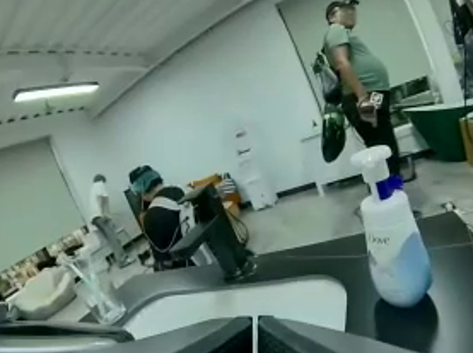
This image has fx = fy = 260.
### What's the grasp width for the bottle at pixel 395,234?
5 cm

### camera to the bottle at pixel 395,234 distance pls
22 cm

